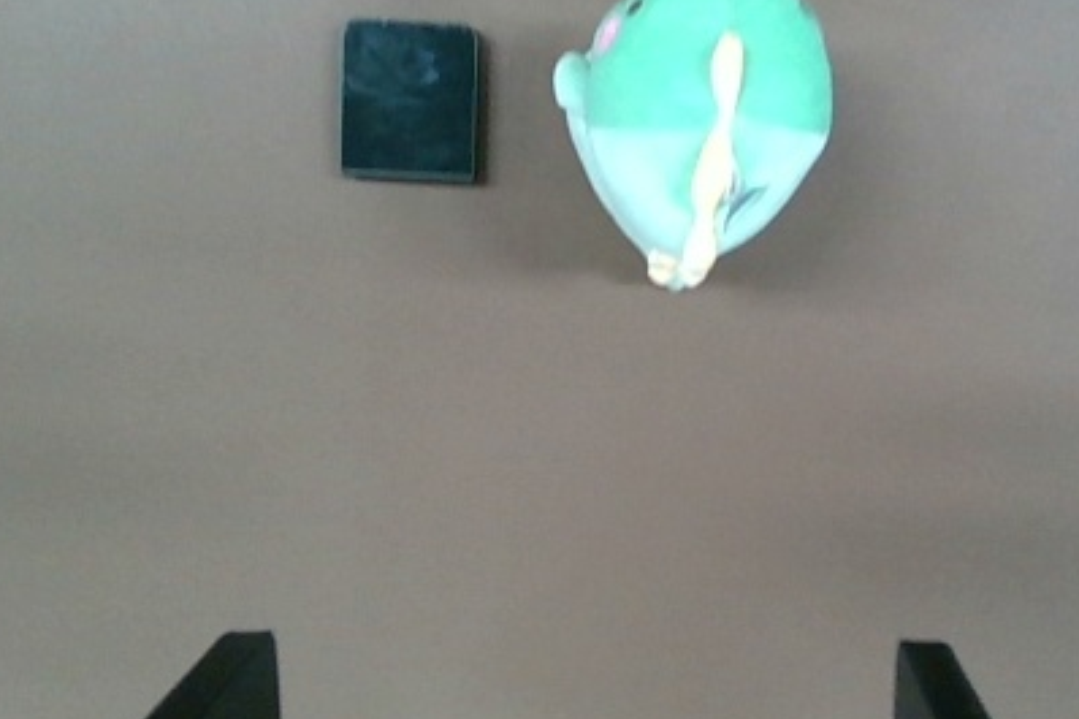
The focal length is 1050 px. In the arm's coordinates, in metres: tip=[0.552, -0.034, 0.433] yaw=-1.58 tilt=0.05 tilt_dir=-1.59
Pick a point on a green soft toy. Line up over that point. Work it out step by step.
Green soft toy: at (698, 101)
Going straight down, the gripper lands at: (603, 300)
Gap right in the picture ≈ 0.038 m
Gap up in the picture ≈ 0.101 m
Picture right, in the arm's axes = (cos(yaw), sin(yaw)) = (cos(-1.58), sin(-1.58)) = (-0.009, -1.000)
Picture up, in the arm's axes = (-sin(yaw), cos(yaw)) = (1.000, -0.009)
Move = gap right × picture right + gap up × picture up = 0.038 × (-0.009, -1.000) + 0.101 × (1.000, -0.009) = (0.101, -0.039) m
New position = tip + move = (0.552, -0.034) + (0.101, -0.039) = (0.653, -0.073) m
Length of the move = √(0.101² + (-0.039)²) = 0.108 m
Already lined up (within 0.02 m)? 0.108 ≥ 0.02, so no
